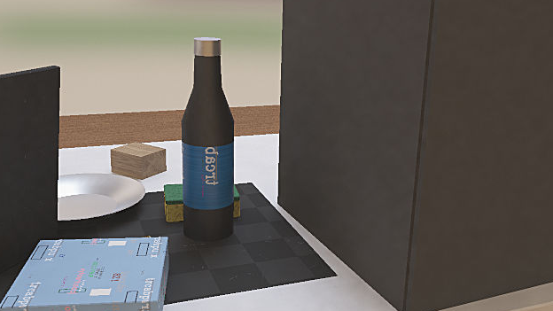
what is the distance from camera to the block @ 138,160 minus the distance to the bottle @ 207,150
No need to be exact. Reply in plain English. The depth gap between the bottle @ 207,150 and the farther block @ 138,160 is 23 centimetres.
Would the box @ 87,291 be more than 38 centimetres from the camera in this shot? Yes.
Length of the straight line joining the block @ 138,160 and the box @ 87,291? No need to be exact. Reply in plain English. Between the block @ 138,160 and the box @ 87,291, the distance is 40 centimetres.
Give the depth of pixel 115,276 relative to the camera. No need to be exact. Reply in plain English. Relative to the camera, pixel 115,276 sits at a depth of 56 centimetres.
Give me the range from the camera to pixel 533,67. No need to be exact. Reply in plain English. Relative to the camera, pixel 533,67 sits at a depth of 54 centimetres.
